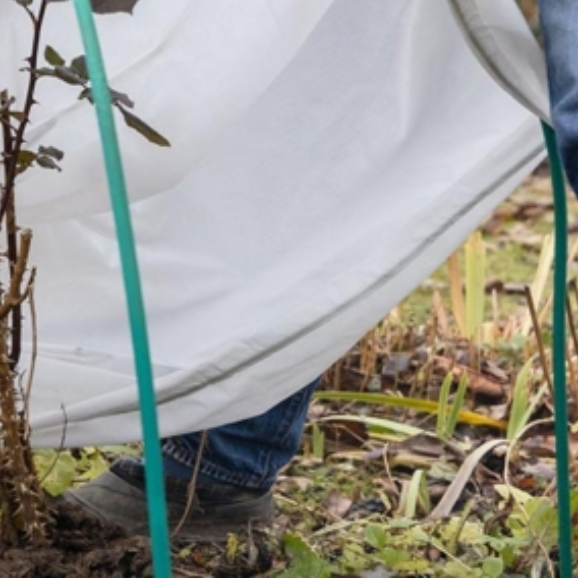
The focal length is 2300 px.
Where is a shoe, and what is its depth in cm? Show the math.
Pixel: (200, 509)
Opposite edges: (62, 495), (273, 515)
Apparent size = √((273 - 62)² + (515 - 495)²) = 212 px
Real size ≈ 23.8 cm
Depth = focal length × real size / apparent size = 2300 × 23.8 / 212 = 258.2 cm
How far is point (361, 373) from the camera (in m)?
3.264
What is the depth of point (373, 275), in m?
2.416
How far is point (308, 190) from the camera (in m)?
2.484
